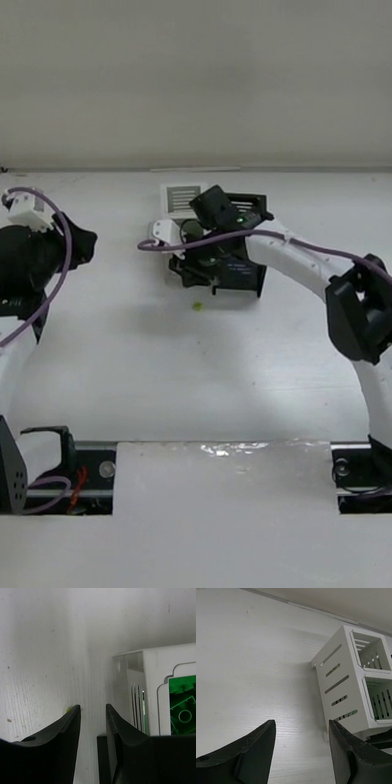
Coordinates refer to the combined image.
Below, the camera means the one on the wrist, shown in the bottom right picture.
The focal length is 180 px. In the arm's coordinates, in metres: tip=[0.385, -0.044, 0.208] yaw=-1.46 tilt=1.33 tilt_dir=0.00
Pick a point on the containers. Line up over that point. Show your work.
Containers: at (344, 689)
Going straight down, the gripper lands at: (255, 755)
Offset right in the image ≈ 0.125 m
Offset up in the image ≈ 0.110 m
Image right, in the arm's axes = (cos(yaw), sin(yaw)) = (cos(-1.46), sin(-1.46)) = (0.111, -0.994)
Image up, in the arm's axes = (-sin(yaw), cos(yaw)) = (0.994, 0.111)
Move = offset right × image right + offset up × image up = 0.125 × (0.111, -0.994) + 0.110 × (0.994, 0.111) = (0.123, -0.112) m
Target = tip + move = (0.385, -0.044) + (0.123, -0.112) = (0.508, -0.156) m
Distance to move = √(0.123² + (-0.112)²) = 0.166 m
Lined up already (within 0.02 m)? 0.166 ≥ 0.02, so no
